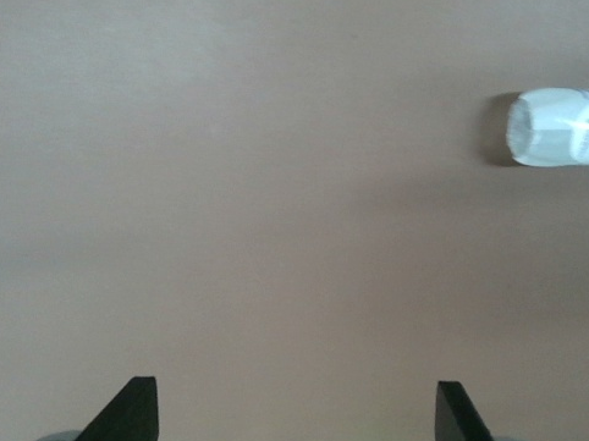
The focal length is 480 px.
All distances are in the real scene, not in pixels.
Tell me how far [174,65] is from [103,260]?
0.237 meters

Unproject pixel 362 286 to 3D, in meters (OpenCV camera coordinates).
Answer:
(0.081, 0.078, 0.555)

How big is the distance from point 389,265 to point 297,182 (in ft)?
0.474

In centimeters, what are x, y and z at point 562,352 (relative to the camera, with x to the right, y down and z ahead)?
(33.9, 16.7, 57.0)

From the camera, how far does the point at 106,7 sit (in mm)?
474

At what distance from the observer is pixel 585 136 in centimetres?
41.7

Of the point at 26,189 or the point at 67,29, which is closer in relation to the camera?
the point at 67,29

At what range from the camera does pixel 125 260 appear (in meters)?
0.558

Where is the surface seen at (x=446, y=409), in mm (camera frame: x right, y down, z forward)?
(44, 55, 132)

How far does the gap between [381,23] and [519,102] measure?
0.509ft

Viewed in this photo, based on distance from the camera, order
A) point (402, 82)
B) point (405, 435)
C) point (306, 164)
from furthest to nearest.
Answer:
point (405, 435)
point (306, 164)
point (402, 82)

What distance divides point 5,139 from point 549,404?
0.725 meters

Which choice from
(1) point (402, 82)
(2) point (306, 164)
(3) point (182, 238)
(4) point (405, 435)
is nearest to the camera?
(1) point (402, 82)

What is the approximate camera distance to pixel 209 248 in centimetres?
54.9

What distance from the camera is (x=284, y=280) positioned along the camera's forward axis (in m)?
0.557

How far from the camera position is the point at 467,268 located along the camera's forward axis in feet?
1.775

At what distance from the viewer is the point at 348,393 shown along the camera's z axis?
0.603 m

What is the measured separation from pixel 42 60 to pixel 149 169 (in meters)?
0.146

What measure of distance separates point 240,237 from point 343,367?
0.212 metres

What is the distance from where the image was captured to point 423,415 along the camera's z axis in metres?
0.610

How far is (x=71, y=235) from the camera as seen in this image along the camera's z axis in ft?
1.809

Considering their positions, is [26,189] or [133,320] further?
[133,320]

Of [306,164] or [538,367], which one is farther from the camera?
[538,367]
